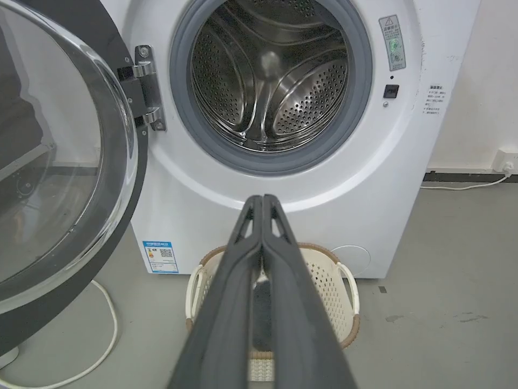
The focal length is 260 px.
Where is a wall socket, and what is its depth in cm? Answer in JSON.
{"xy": [510, 155], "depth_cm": 100.7}
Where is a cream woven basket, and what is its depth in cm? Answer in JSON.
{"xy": [325, 268], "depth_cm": 57.1}
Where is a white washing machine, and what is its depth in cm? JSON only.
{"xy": [308, 82], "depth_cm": 73.3}
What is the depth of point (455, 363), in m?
0.511
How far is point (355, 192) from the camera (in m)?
0.518
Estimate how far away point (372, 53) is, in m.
0.411
